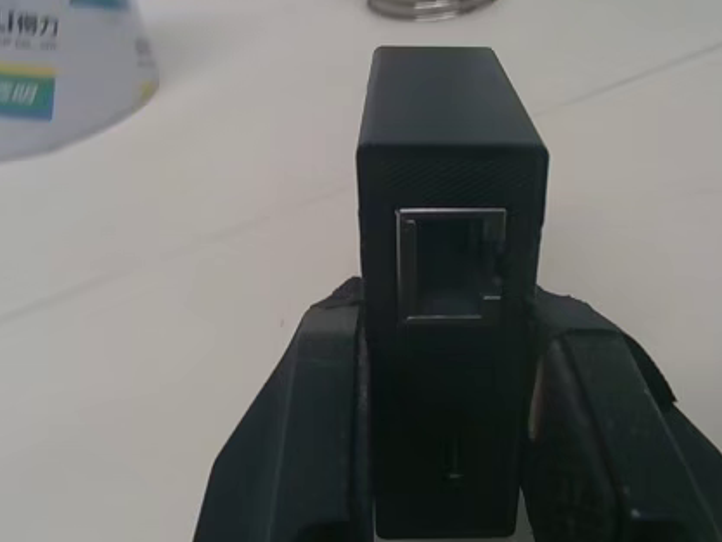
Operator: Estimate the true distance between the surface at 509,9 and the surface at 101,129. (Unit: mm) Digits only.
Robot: 196
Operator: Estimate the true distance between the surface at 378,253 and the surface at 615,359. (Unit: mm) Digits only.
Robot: 28
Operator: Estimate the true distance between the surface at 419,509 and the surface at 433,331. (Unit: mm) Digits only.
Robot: 27
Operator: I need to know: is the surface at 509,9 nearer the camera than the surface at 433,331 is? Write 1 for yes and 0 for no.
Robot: 0
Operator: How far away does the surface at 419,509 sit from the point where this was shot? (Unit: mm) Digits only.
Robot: 91
